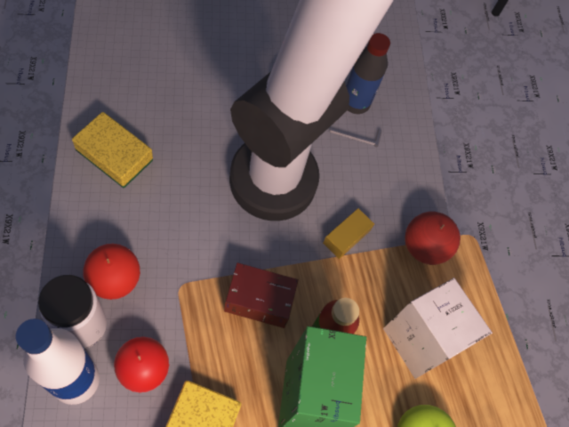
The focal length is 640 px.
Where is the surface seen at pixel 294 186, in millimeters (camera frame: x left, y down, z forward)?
(-14, -38, 898)

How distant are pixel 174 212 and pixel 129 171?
8.5cm

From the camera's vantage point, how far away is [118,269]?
79.3cm

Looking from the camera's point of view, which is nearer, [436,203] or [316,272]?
[316,272]

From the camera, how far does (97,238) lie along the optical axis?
874 millimetres

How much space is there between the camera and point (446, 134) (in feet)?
6.058

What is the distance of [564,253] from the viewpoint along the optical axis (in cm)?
173.4

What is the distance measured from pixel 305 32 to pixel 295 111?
0.411 feet

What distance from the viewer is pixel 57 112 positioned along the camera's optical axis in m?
1.722

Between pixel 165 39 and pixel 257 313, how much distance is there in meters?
0.483

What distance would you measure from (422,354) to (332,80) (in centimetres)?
35.9

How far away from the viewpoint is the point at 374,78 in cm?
93.1

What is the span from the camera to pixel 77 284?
72.6 centimetres

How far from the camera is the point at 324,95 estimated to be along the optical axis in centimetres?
67.3

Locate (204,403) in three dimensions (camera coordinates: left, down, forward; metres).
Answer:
(0.097, 0.228, 0.768)

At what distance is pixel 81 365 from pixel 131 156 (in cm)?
32.7

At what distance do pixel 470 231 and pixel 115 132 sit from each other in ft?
3.642

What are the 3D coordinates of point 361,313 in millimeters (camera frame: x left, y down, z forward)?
(-104, 135, 876)

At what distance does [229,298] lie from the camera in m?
0.813
